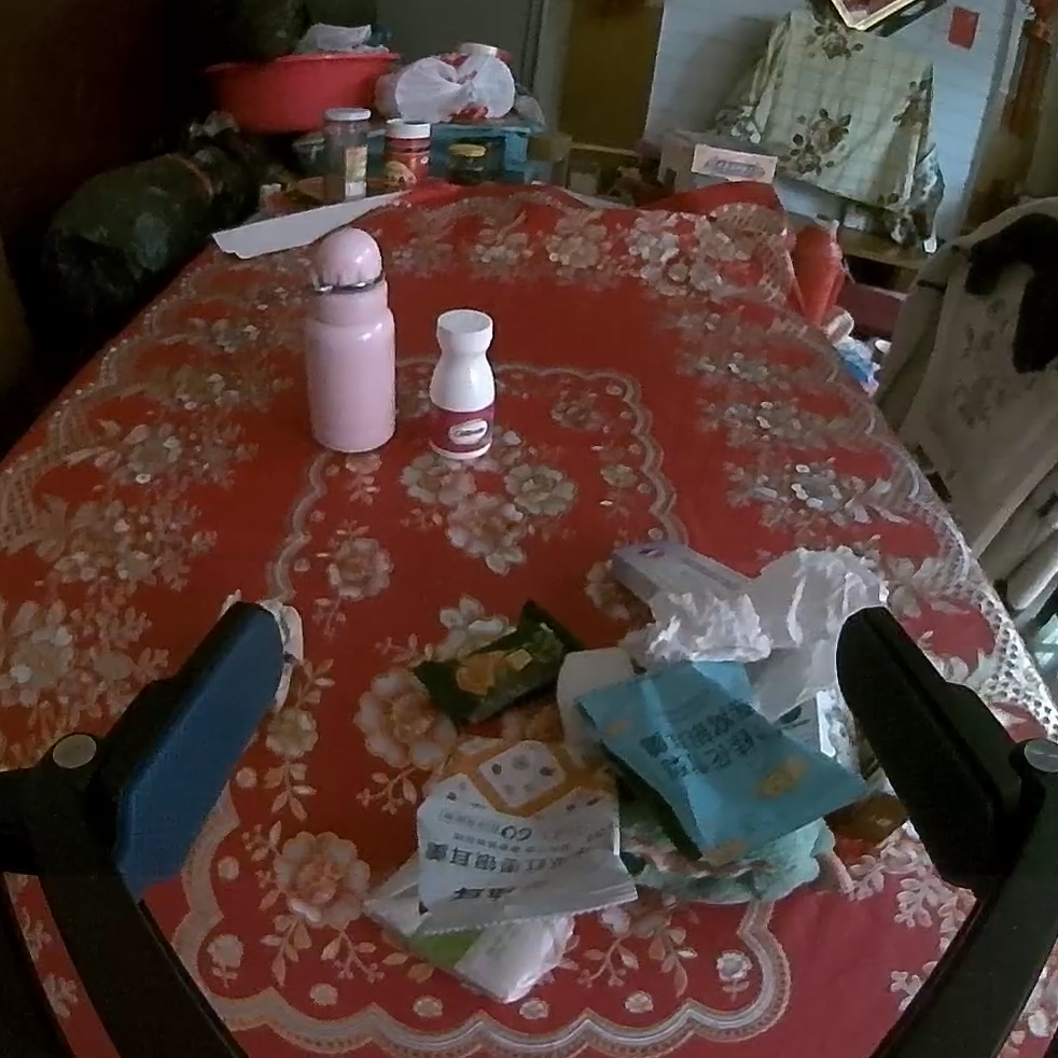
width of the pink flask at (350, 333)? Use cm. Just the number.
6.4
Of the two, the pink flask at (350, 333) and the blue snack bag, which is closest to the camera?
blue snack bag
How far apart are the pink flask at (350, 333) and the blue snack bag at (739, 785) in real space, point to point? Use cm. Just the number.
37.0
